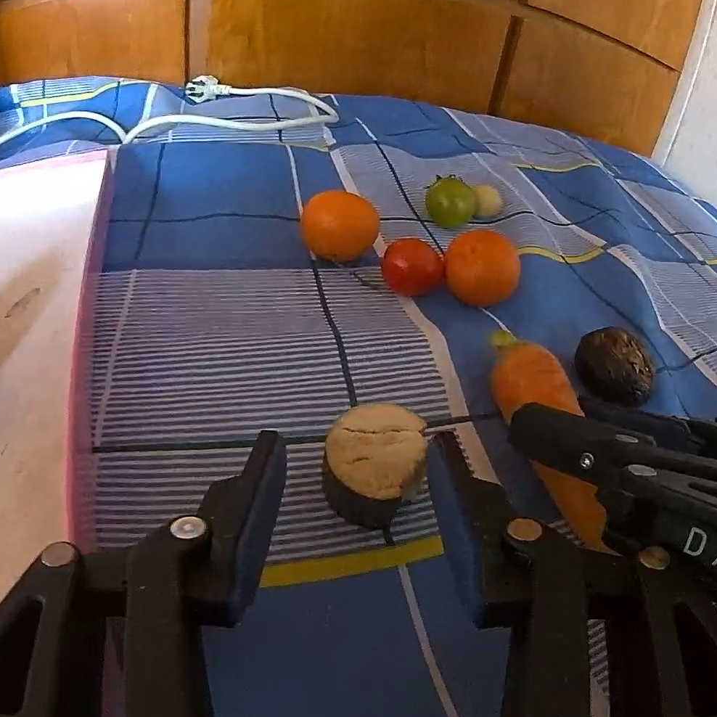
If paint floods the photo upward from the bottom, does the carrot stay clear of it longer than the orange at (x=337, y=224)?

No

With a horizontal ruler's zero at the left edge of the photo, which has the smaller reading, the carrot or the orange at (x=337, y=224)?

The orange

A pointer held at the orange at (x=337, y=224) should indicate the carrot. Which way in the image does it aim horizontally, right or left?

Right

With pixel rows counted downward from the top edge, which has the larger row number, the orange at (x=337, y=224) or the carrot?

The carrot

